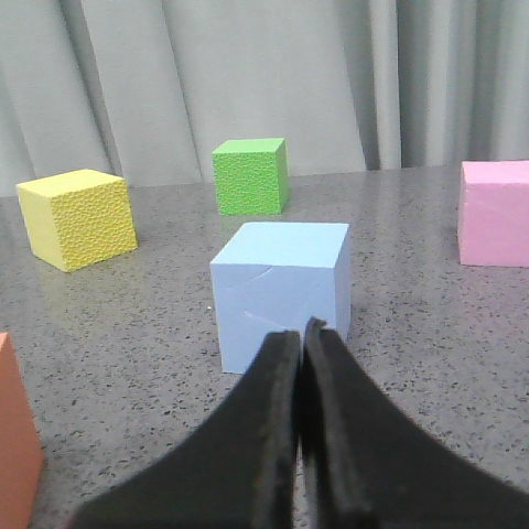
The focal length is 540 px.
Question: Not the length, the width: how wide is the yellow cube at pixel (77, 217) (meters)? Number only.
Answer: 0.081

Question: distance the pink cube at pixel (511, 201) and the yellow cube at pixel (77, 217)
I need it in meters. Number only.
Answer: 0.308

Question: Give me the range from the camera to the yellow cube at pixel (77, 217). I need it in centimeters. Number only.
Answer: 40.3

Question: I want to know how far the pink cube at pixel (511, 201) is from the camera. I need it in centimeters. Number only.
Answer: 35.6

